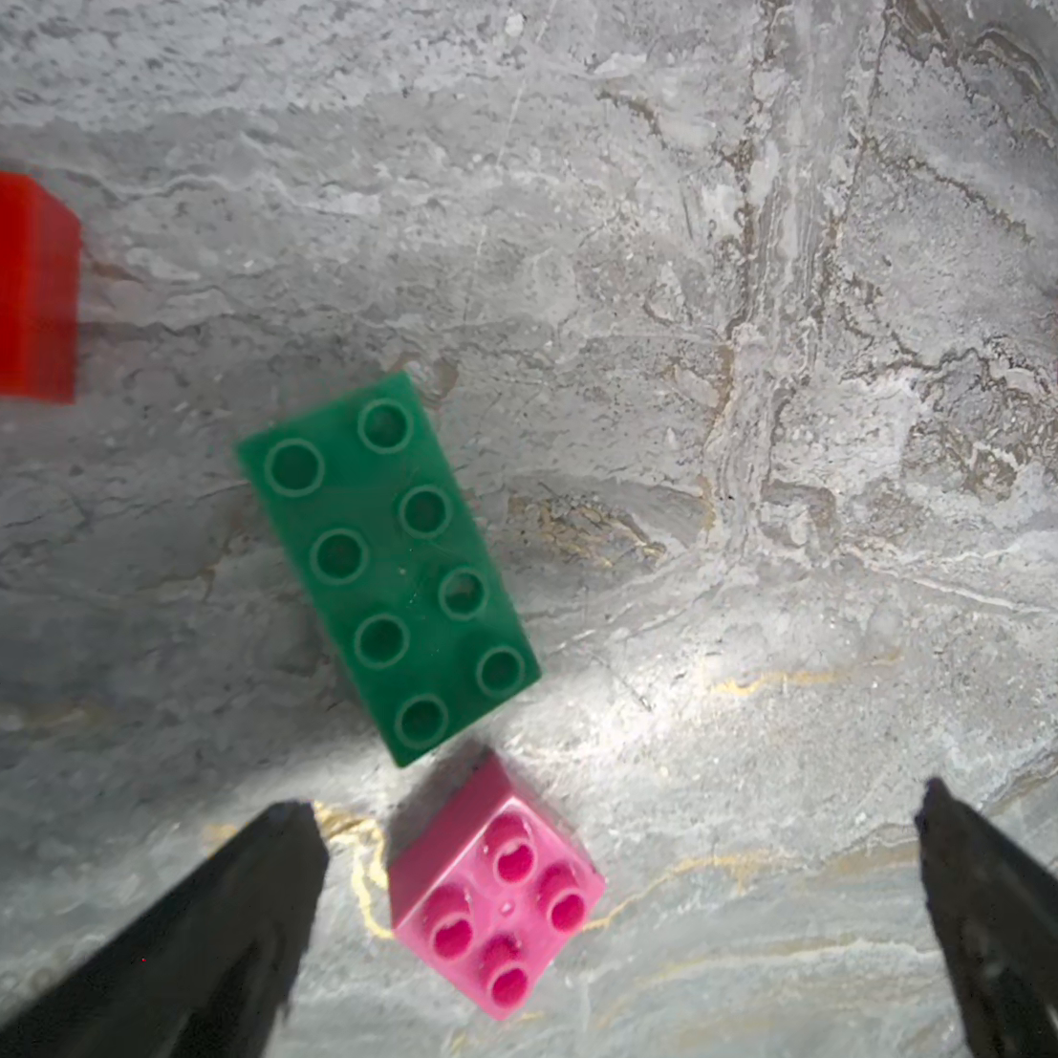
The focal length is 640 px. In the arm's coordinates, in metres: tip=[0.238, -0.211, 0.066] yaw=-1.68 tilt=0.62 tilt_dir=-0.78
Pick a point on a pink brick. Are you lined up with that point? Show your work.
Pink brick: at (492, 888)
Going straight down, the gripper lands at: (521, 713)
Offset right in the image ≈ -0.010 m
Offset up in the image ≈ -0.026 m
Image right, in the arm's axes = (cos(yaw), sin(yaw)) = (cos(-1.68), sin(-1.68)) = (-0.109, -0.994)
Image up, in the arm's axes = (-sin(yaw), cos(yaw)) = (0.994, -0.109)
Move = offset right * image right + offset up * image up = -0.010 * (-0.109, -0.994) + (-0.026) * (0.994, -0.109) = (-0.025, 0.013) m
Target = tip + move = (0.238, -0.211) + (-0.025, 0.013) = (0.213, -0.198) m
Distance to move = sqrt((-0.025)^2 + 0.013^2) = 0.028 m
Lined up (within 0.02 m)? 0.028 >= 0.02, so no
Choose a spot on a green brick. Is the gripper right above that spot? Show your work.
Green brick: at (358, 490)
Going straight down, the gripper lands at: (521, 713)
Offset right in the image ≈ -0.034 m
Offset up in the image ≈ 0.049 m
Image right, in the arm's axes = (cos(yaw), sin(yaw)) = (cos(-1.68), sin(-1.68)) = (-0.109, -0.994)
Image up, in the arm's axes = (-sin(yaw), cos(yaw)) = (0.994, -0.109)
Move = offset right * image right + offset up * image up = -0.034 * (-0.109, -0.994) + 0.049 * (0.994, -0.109) = (0.052, 0.028) m
Target = tip + move = (0.238, -0.211) + (0.052, 0.028) = (0.290, -0.183) m
Distance to move = sqrt(0.052^2 + 0.028^2) = 0.059 m
Lined up (within 0.02 m)? 0.059 >= 0.02, so no
